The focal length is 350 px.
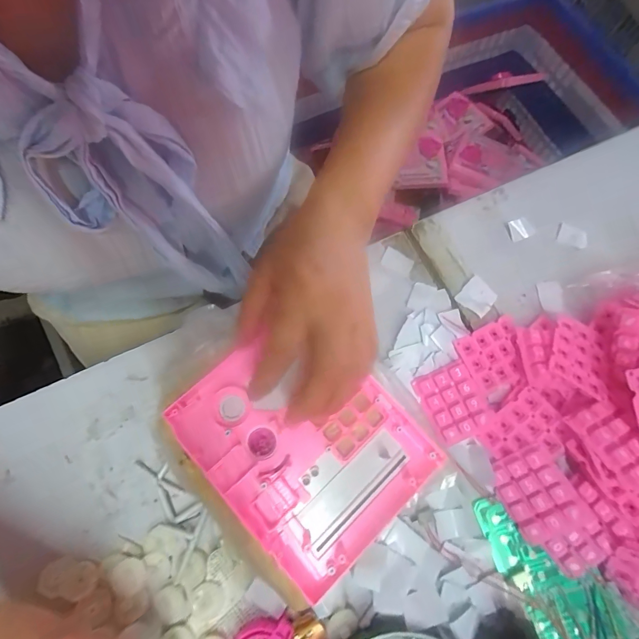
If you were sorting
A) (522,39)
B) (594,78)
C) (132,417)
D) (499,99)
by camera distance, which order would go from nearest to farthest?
(132,417), (594,78), (522,39), (499,99)

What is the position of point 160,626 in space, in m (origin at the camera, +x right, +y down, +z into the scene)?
(-0.113, 0.219, 0.251)

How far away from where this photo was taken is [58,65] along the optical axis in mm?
156

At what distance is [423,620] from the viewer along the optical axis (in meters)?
0.245

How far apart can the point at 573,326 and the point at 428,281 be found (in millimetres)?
122

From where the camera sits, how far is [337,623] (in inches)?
9.84

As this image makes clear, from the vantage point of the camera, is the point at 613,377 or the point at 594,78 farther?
the point at 594,78

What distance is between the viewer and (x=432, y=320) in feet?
1.042

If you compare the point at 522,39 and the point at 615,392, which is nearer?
the point at 615,392

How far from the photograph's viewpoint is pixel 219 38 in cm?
18.1

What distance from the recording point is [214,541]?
26.8 cm

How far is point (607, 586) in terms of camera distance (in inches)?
10.04

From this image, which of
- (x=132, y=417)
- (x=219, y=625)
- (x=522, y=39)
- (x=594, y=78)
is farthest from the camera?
(x=522, y=39)

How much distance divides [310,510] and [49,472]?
20.9 cm

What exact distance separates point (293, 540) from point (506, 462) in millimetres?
176

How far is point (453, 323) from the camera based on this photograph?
313 millimetres

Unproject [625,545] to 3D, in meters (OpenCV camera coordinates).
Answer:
(0.212, 0.157, 0.244)

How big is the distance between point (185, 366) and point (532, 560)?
302 mm

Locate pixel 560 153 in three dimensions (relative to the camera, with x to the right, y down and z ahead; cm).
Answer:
(66.2, -45.5, 96.8)

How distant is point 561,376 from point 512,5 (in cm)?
111.0

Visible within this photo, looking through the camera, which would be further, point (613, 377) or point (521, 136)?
point (521, 136)

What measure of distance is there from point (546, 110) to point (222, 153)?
1141 mm

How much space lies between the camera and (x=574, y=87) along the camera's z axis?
885mm
